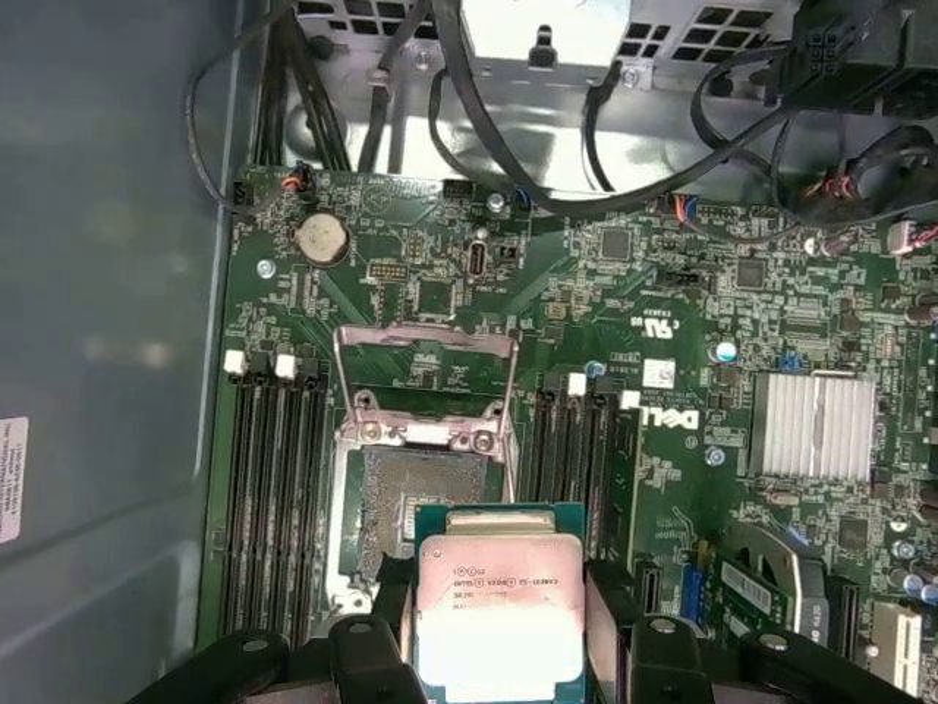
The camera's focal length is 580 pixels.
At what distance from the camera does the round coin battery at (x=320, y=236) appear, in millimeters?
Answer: 241
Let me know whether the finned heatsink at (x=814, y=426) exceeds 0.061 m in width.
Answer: no
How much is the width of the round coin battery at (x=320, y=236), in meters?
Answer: 0.023
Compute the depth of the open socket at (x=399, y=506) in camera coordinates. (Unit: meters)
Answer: 0.240
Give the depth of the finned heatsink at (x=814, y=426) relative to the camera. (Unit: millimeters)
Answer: 234
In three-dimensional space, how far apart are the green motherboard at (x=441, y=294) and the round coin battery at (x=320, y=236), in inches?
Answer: 2.2
